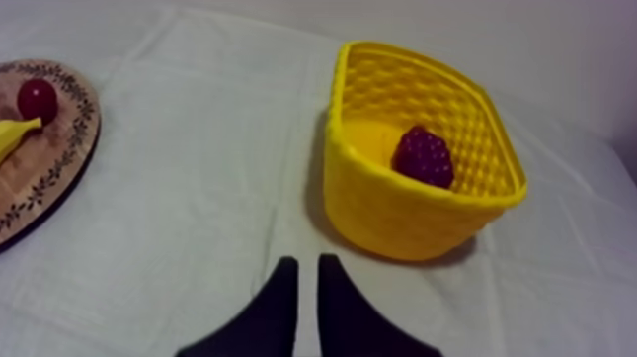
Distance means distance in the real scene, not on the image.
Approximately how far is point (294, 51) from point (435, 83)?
0.226 meters

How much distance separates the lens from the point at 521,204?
44.3 centimetres

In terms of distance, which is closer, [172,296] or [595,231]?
[172,296]

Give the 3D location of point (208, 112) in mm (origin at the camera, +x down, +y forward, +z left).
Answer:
(-75, 418, 124)

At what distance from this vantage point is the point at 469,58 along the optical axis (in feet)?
1.997

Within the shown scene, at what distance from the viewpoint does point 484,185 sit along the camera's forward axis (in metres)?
0.356

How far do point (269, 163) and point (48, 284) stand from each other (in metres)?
0.240

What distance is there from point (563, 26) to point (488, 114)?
1.139 ft

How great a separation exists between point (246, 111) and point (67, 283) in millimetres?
270

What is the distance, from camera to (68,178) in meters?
0.299

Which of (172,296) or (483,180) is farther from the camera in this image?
(483,180)

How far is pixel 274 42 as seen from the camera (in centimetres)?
55.8

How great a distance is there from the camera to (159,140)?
1.222 feet

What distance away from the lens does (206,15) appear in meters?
0.576

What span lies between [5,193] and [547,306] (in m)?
0.558

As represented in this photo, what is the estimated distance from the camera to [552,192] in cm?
47.8

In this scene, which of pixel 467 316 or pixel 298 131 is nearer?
pixel 467 316

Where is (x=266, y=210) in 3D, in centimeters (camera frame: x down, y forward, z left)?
(2.9, 34.7, 4.8)

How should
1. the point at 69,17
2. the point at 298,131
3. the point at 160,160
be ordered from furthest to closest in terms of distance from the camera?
1. the point at 69,17
2. the point at 298,131
3. the point at 160,160

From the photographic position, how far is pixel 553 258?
39.0 centimetres

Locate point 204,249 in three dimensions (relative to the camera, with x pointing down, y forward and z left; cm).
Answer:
(5.9, 30.4, 9.4)

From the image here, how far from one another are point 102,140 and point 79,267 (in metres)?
0.147

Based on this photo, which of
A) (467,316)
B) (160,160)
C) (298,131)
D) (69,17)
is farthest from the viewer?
(69,17)
